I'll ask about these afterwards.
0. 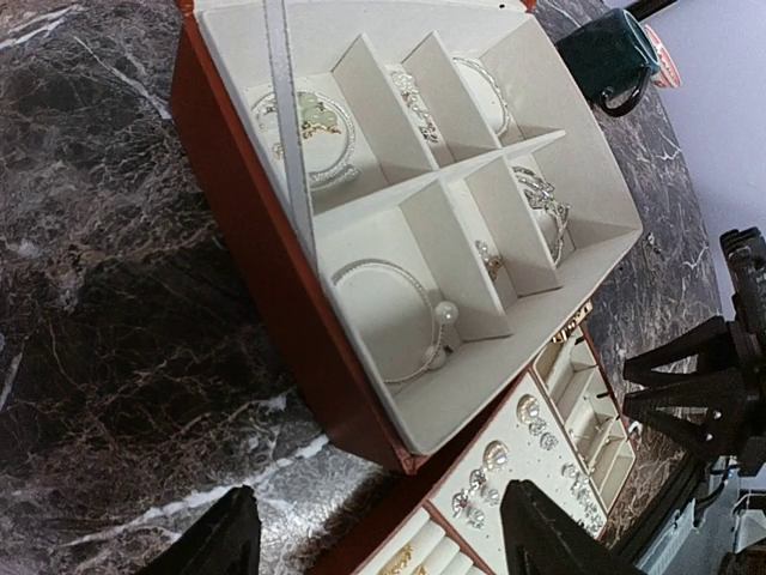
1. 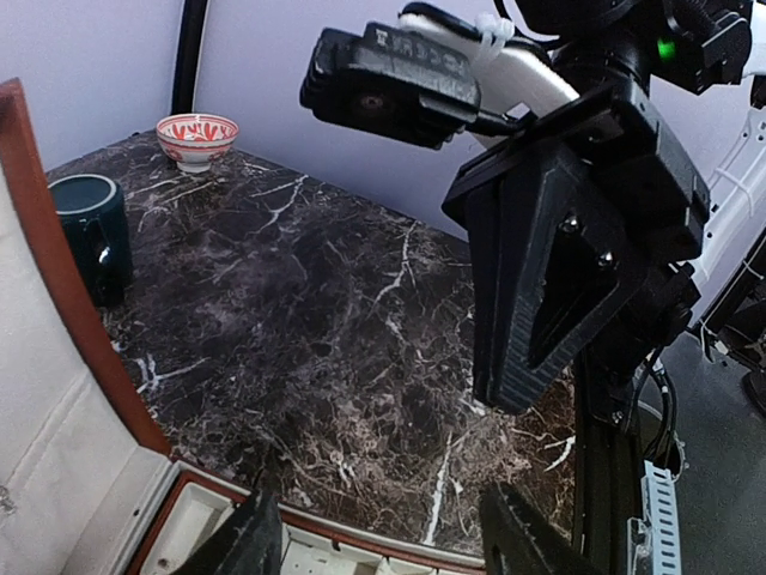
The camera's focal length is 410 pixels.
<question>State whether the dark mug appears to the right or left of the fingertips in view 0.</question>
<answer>right</answer>
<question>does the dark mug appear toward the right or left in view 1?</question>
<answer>left</answer>
